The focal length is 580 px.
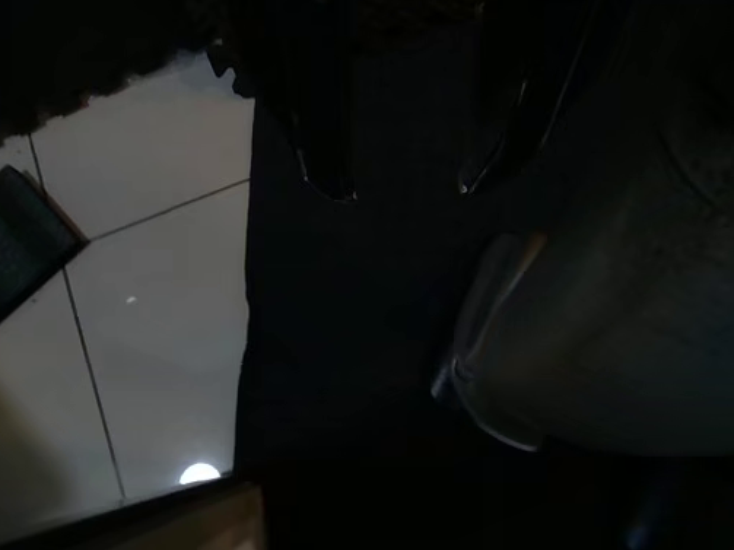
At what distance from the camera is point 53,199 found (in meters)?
0.655

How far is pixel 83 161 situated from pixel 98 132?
0.039m

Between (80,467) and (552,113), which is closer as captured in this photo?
(552,113)

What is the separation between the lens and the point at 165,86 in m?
0.678

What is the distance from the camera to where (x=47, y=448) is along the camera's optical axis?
59.5cm

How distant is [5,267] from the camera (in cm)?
62.6

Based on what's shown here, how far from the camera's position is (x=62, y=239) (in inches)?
25.10

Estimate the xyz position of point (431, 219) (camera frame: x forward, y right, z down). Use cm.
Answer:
(62.9, 6.9, -6.1)

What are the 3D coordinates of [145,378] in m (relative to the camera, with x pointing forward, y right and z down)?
(0.611, -0.236, 0.110)

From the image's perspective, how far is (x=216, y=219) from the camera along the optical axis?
2.115 feet

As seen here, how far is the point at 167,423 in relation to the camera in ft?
1.964

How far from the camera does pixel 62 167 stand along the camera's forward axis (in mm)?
663

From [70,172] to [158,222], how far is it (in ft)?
0.414

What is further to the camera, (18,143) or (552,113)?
(18,143)

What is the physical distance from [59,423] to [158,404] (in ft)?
0.351

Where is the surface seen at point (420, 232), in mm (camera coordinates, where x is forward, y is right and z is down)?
(627, 58, -47)

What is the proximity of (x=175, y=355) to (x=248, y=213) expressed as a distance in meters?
0.173

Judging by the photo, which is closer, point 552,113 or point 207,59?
point 552,113

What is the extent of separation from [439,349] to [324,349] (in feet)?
0.386

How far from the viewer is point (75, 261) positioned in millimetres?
640

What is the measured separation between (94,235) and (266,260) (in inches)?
8.00
